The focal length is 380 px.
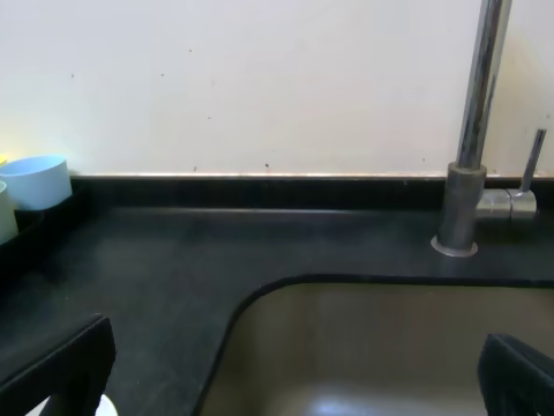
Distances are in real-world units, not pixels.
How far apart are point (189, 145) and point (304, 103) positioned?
149 millimetres

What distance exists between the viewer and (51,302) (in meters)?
0.328

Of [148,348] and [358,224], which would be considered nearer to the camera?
[148,348]

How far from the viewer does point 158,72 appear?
0.440 metres

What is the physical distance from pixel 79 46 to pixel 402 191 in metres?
0.404

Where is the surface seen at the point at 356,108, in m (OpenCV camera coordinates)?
(0.089, -0.112, 0.421)

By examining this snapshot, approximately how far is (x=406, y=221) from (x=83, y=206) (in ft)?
1.260

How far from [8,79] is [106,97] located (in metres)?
0.122

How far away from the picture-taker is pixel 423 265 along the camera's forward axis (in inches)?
13.12

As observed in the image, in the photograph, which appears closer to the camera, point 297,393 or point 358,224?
point 297,393

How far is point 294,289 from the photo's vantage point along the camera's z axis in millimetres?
323

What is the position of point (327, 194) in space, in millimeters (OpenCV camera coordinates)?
(60, -16, 442)

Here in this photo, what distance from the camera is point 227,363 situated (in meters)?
0.262

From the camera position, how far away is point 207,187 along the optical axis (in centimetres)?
46.5

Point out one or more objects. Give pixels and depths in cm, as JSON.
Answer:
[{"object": "faucet", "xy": [477, 138], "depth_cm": 32.4}]

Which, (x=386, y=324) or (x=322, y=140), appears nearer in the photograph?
(x=386, y=324)

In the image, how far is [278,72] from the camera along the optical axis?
420 millimetres

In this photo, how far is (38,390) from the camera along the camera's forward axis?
0.070m
